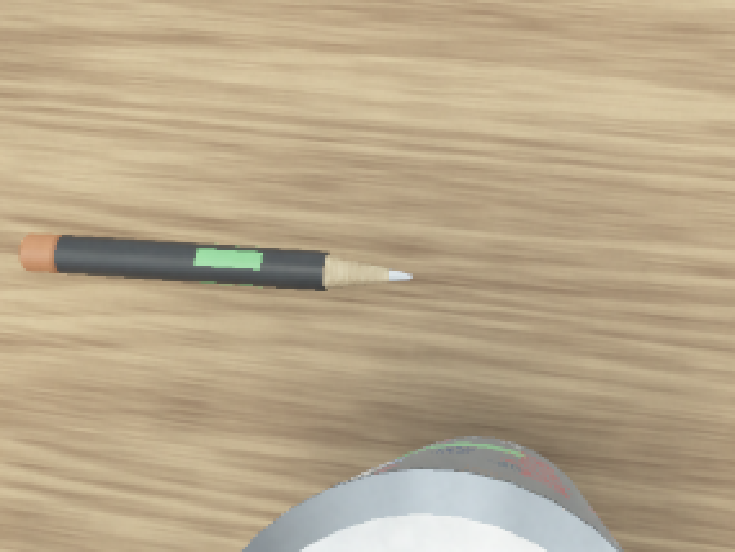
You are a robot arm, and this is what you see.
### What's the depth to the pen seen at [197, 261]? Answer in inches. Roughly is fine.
Around 9 inches.

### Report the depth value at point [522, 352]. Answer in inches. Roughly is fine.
About 9 inches from the camera.

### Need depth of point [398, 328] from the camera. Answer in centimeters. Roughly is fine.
About 24 centimeters.

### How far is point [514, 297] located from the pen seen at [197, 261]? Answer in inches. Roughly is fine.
3 inches

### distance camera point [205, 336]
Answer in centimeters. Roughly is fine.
Maybe 25 centimeters.

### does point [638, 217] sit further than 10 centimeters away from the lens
yes

